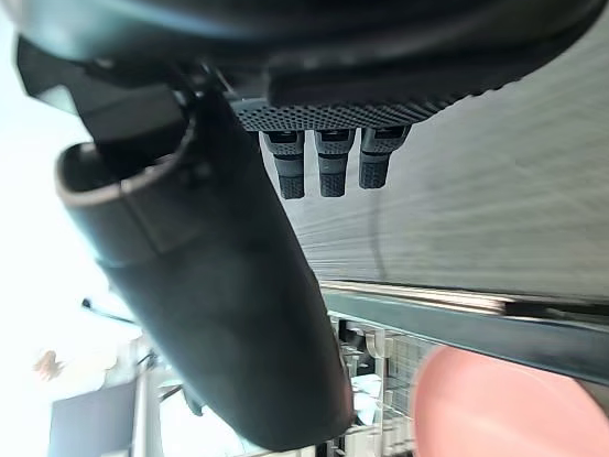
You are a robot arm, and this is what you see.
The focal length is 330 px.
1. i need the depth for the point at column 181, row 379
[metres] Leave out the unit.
0.069
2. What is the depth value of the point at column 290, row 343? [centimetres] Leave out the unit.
7.0
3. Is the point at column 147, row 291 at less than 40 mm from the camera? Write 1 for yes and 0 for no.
0
